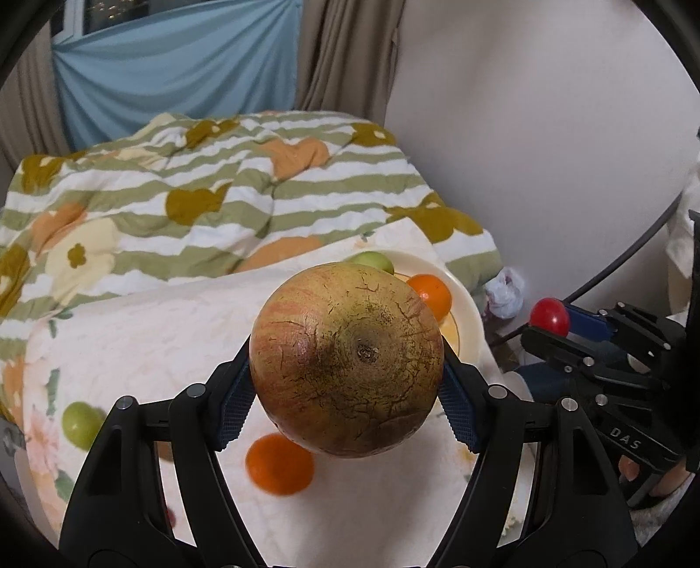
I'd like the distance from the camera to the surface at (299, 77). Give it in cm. 105 centimetres
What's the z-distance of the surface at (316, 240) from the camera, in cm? 54 centimetres
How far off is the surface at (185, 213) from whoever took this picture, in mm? 560 millimetres
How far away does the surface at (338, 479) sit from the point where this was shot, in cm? 19 centimetres
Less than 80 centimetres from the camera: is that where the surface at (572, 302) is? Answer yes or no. yes
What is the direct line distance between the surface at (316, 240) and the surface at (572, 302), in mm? 566 millimetres
